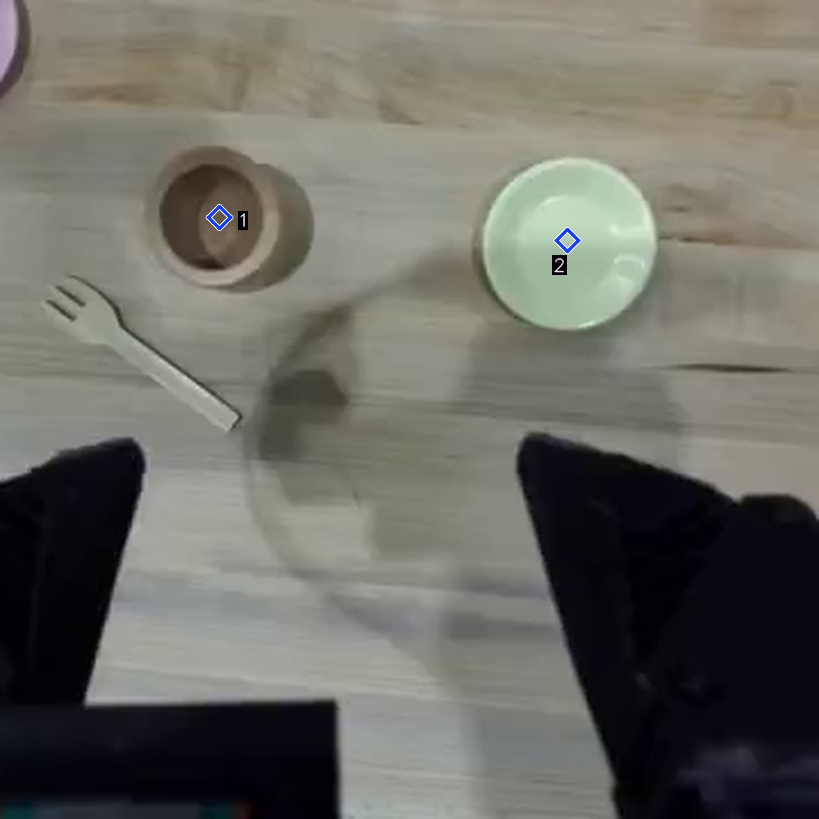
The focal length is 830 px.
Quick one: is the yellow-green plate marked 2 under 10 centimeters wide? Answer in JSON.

{"value": true}

